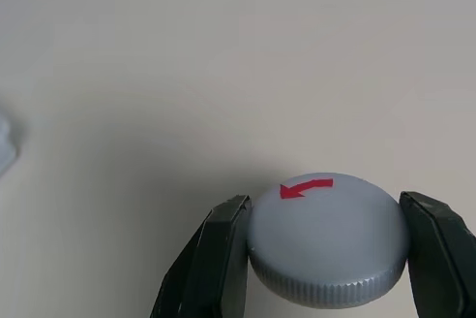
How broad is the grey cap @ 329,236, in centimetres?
4.6
